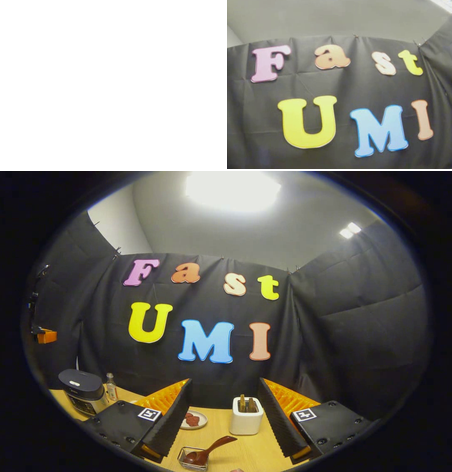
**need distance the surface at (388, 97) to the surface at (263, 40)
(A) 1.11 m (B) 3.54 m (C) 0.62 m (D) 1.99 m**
A

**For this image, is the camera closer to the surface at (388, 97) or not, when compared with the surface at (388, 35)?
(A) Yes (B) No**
A

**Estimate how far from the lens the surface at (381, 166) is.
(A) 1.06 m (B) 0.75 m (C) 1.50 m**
B

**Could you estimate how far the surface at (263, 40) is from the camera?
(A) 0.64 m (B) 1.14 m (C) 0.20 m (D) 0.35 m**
B

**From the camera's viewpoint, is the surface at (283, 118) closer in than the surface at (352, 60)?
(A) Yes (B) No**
A

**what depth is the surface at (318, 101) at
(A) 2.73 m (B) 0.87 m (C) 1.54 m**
B

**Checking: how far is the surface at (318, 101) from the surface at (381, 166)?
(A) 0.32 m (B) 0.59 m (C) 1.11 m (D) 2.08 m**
B

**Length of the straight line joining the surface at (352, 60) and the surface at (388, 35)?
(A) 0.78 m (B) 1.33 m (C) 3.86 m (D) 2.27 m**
D

